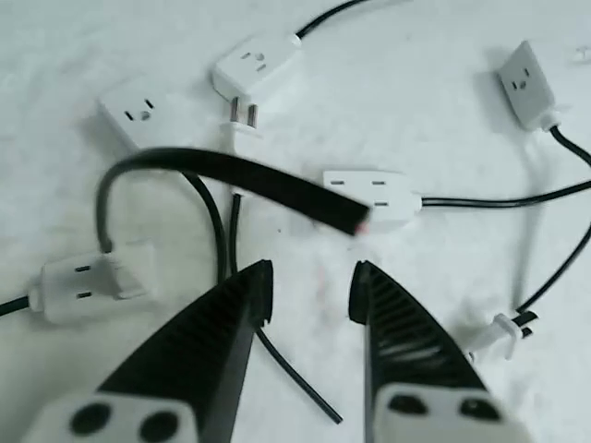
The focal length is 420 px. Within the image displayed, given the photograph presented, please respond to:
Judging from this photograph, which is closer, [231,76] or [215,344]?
[215,344]

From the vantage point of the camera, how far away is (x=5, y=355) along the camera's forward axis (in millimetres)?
184

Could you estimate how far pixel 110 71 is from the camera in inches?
9.61

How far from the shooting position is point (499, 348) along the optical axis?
0.628 feet

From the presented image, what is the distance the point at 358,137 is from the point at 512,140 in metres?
0.098

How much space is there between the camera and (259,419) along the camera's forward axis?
0.186 m

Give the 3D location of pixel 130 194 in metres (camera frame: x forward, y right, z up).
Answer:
(0.218, -0.091, 0.014)

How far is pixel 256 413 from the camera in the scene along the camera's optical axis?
0.613 ft

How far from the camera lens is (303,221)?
223 mm

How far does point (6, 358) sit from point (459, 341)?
211 millimetres

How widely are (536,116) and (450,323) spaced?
0.446 feet

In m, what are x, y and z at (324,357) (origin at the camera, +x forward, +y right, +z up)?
(0.199, 0.009, -0.065)

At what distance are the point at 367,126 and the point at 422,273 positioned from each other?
0.306ft

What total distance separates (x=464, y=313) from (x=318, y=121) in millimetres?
135

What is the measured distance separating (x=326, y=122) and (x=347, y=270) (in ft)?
0.301

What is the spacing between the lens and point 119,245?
200mm

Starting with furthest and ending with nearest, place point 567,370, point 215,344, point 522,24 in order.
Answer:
point 522,24 > point 567,370 > point 215,344

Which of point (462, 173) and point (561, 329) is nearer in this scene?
point (561, 329)

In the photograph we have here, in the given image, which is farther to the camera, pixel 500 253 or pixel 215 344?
pixel 500 253

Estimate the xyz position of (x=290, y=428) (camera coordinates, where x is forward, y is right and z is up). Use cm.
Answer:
(18.6, -0.7, -9.2)

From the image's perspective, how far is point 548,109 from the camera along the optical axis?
0.794 ft

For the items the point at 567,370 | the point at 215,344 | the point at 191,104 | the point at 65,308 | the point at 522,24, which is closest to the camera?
the point at 215,344

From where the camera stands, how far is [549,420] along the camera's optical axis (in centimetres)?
20.0
